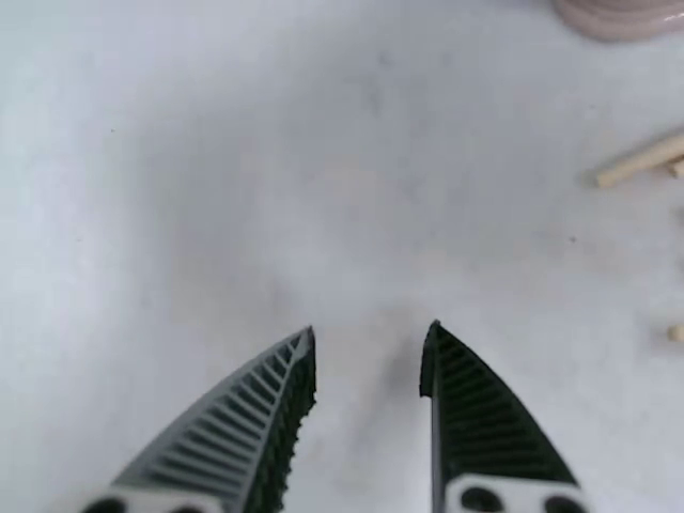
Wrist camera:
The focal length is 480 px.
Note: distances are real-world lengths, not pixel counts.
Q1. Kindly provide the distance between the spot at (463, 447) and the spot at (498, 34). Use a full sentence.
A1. The spot at (498, 34) lies at a distance from the spot at (463, 447) of about 13.9 cm.

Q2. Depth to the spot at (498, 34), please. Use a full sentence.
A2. The range from the camera to the spot at (498, 34) is 16.6 cm.

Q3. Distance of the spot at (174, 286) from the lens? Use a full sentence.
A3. Relative to the camera, the spot at (174, 286) sits at a depth of 19.8 cm.

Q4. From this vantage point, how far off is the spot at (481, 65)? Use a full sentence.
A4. The distance from the camera to the spot at (481, 65) is 16.6 cm.

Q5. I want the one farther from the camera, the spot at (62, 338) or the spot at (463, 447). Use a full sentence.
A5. When the spot at (62, 338) and the spot at (463, 447) are compared by camera distance, the farther is the spot at (62, 338).

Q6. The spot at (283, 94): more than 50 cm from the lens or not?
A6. no

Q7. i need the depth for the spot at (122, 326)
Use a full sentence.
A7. The spot at (122, 326) has a depth from the camera of 20.4 cm.

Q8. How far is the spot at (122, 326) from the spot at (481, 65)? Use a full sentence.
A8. The distance of the spot at (122, 326) from the spot at (481, 65) is about 17.4 cm.

